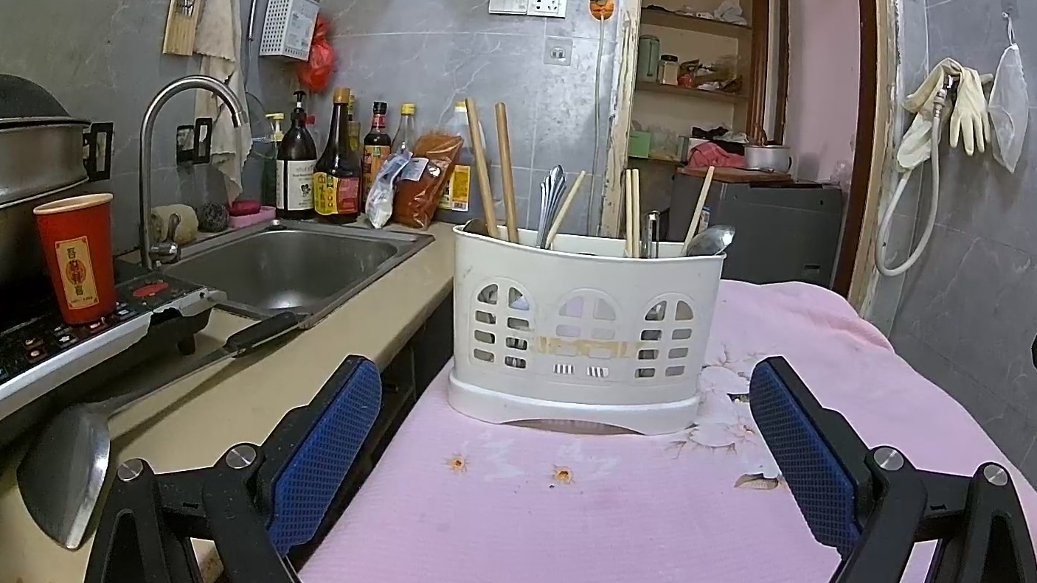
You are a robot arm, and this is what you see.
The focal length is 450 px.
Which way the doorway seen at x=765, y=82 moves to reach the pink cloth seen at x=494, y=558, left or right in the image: left.
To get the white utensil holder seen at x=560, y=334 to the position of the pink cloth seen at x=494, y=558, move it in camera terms 31 millimeters to the left, 92 millimeters down and 103 millimeters back.
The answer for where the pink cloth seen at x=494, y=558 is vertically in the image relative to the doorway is down.
